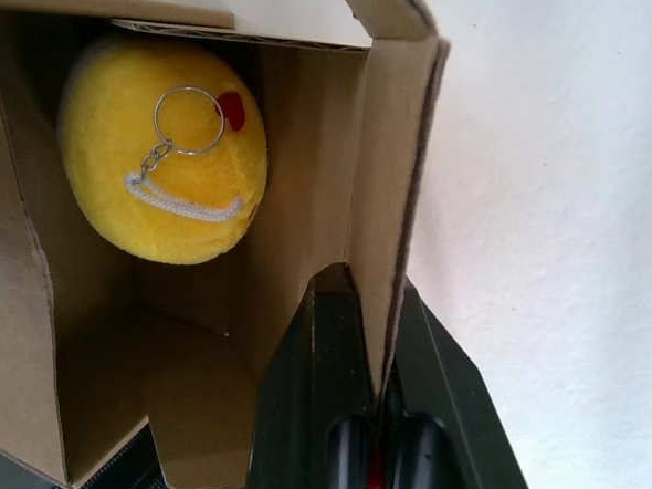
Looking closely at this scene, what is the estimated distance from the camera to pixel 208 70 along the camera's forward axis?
132mm

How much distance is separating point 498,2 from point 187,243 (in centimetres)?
12.8

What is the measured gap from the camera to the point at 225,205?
13.8cm

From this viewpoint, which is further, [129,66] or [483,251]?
[483,251]

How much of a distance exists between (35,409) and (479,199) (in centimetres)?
16.0

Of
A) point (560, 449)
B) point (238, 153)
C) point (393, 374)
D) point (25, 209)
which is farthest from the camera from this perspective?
point (560, 449)

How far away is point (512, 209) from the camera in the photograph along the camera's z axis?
163 millimetres

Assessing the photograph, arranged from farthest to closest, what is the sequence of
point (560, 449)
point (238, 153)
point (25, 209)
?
point (560, 449) > point (238, 153) > point (25, 209)

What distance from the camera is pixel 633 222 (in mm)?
151

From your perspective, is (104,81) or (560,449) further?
(560,449)

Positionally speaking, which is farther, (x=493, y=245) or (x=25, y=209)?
(x=493, y=245)

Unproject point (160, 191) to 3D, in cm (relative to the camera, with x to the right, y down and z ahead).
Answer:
(-5.1, -1.6, 13.4)

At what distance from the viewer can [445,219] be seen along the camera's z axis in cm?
17.3

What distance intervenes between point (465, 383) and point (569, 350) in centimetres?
13.9

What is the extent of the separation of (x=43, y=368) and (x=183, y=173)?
65 millimetres

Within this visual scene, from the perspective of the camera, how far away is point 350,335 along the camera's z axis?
0.067 metres

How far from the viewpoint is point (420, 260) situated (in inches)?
7.19

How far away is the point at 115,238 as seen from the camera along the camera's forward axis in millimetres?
143

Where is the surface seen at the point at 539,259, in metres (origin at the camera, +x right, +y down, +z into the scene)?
(0.082, 0.006, 0.166)

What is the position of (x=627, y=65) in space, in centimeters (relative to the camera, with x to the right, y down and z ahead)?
(9.5, -5.6, 13.4)

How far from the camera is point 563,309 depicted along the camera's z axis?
17.0 centimetres

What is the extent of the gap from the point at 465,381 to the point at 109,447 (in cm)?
12.1
